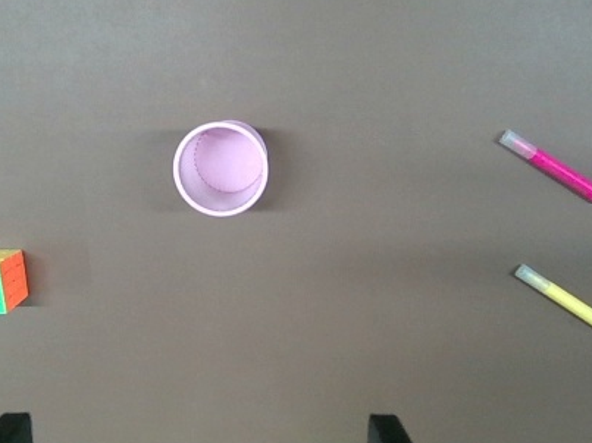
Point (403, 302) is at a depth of 67.0 centimetres.
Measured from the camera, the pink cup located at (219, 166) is 62.6 centimetres away.
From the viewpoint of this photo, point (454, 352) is 68.6 centimetres away.
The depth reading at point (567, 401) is 70.2 centimetres.
